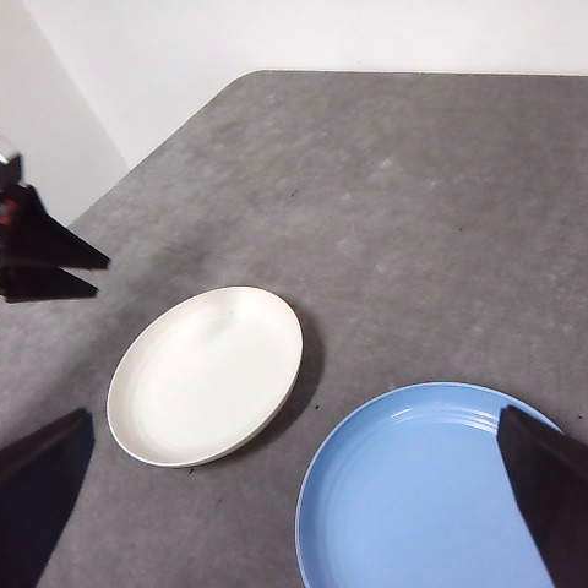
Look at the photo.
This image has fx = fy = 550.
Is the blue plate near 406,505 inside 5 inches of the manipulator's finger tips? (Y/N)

N

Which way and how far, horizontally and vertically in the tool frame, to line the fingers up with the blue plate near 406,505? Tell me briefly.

You'd move 3.1 inches right and 8.4 inches down.

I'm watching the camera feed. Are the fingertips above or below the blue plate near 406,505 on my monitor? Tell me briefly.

The fingertips appear above the blue plate near 406,505 in the photo.

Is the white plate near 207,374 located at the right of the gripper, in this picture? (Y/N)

N

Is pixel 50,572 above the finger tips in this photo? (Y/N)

N.

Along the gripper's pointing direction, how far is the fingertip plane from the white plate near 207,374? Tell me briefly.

Approx. 14.8 inches.

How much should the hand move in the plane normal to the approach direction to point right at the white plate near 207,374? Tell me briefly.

The gripper should go 3.4 inches left and 7.9 inches down.

